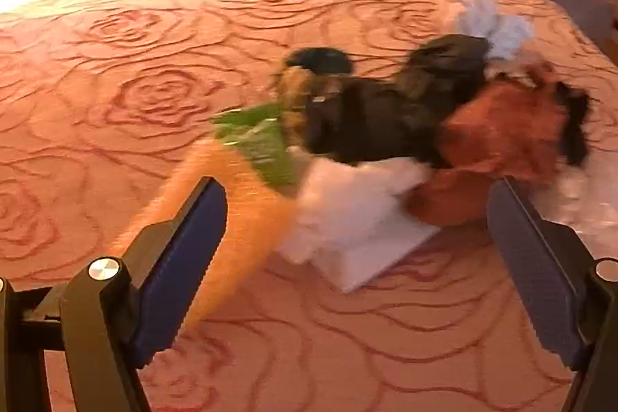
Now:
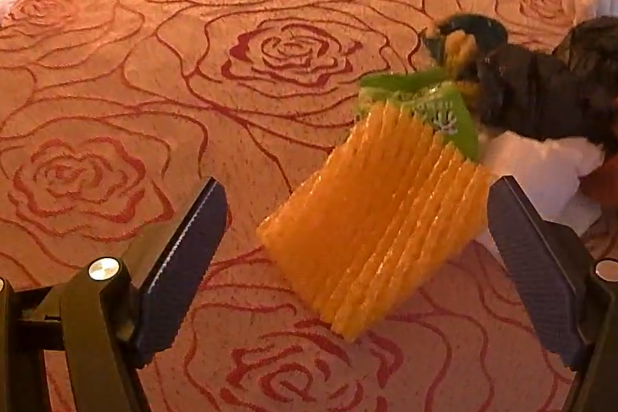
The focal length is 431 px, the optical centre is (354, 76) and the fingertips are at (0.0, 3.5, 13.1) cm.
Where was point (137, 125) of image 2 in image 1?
[36, 167]
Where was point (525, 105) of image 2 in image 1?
[342, 131]
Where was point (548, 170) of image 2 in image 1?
[356, 191]
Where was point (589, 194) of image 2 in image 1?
[411, 212]
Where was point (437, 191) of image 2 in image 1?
[244, 213]
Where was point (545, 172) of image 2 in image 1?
[353, 194]
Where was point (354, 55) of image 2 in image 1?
[215, 94]
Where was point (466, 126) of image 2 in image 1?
[281, 154]
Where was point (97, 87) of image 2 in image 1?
[9, 137]
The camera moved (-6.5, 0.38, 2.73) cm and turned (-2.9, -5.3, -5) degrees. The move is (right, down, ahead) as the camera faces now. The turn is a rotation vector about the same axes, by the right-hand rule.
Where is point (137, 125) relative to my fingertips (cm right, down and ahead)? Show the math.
Match in image 1: (36, 167)
Lens distortion: too large to triangulate
Depth ~ 18.7 cm
Right of the camera ~ -10.4 cm
Down from the camera ~ 2.3 cm
Offset = (right, down, depth) - fingertips = (-10.4, 2.3, 18.7) - (0.0, 3.5, 13.1) = (-10.4, -1.2, 5.6) cm
Between the fingers? no
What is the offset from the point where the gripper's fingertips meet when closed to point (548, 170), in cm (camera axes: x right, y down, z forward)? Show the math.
Match in image 1: (356, 191)
Lens distortion: too large to triangulate
Depth ~ 15.9 cm
Right of the camera ~ 7.9 cm
Down from the camera ~ 3.8 cm
Offset = (right, down, depth) - fingertips = (7.9, 3.8, 15.9) - (0.0, 3.5, 13.1) = (7.9, 0.3, 2.8) cm
Between the fingers? no
